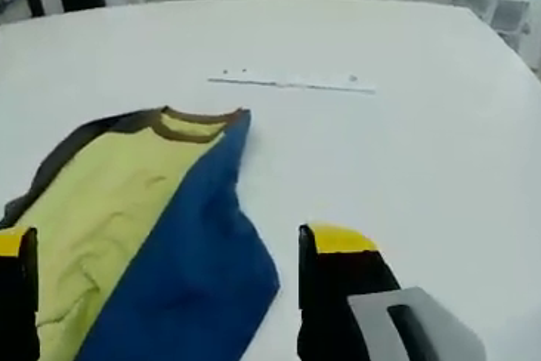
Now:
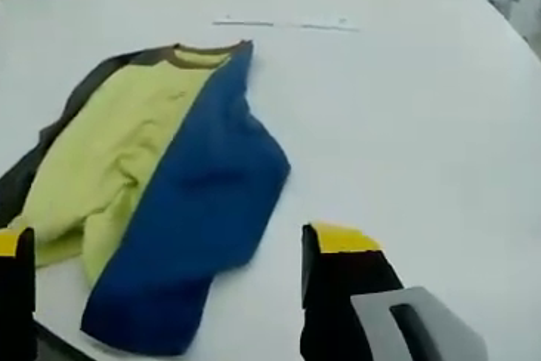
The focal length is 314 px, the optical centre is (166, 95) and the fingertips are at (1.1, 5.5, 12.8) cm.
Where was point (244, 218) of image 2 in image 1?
[218, 347]
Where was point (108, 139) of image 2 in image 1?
[74, 229]
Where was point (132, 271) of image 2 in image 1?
out of view
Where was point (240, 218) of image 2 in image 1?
[212, 347]
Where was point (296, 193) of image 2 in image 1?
[282, 310]
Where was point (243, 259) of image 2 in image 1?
out of view
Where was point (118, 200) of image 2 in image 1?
[76, 310]
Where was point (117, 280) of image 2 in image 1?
out of view
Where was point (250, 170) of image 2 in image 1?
[231, 289]
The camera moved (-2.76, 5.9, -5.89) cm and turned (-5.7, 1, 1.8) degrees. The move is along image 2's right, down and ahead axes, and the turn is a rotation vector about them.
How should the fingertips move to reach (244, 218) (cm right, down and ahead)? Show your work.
Match in image 1: (218, 347)
Lens distortion: too large to triangulate
Depth by eye ~ 24.9 cm
Right of the camera ~ 6.7 cm
Down from the camera ~ 10.6 cm
From the fingertips = (right, down, depth) - fingertips = (6.7, 10.6, 24.9) - (1.1, 5.5, 12.8) = (5.6, 5.1, 12.1) cm
If I closed now, would that point be between the fingertips? no
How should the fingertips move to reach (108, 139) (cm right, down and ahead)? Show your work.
Match in image 1: (74, 229)
Lens distortion: too large to triangulate
Depth by eye ~ 36.7 cm
Right of the camera ~ -6.9 cm
Down from the camera ~ 5.3 cm
From the fingertips = (right, down, depth) - fingertips = (-6.9, 5.3, 36.7) - (1.1, 5.5, 12.8) = (-8.0, -0.2, 23.9) cm
If I closed now, would that point be between the fingertips? no
